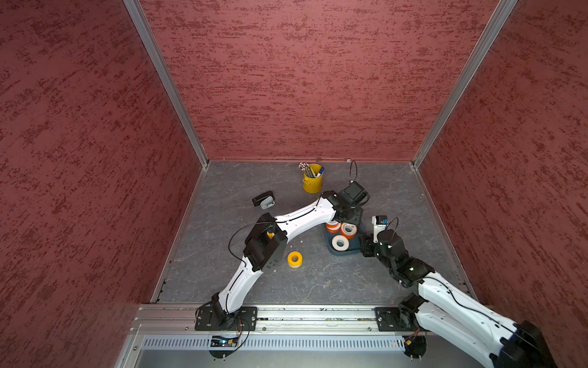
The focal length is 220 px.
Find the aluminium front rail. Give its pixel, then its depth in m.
(348, 317), 0.768 m
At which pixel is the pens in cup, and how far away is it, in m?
(304, 166), 0.979 m
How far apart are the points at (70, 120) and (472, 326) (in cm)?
104.1
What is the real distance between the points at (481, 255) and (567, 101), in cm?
54.8
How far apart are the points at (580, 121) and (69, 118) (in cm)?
124.1
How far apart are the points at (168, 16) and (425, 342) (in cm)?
137.1
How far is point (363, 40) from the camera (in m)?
0.795
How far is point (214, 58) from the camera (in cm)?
85.1
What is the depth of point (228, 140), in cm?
116.7
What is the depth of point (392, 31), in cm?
77.7
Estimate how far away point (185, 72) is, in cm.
89.5
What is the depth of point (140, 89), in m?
0.769
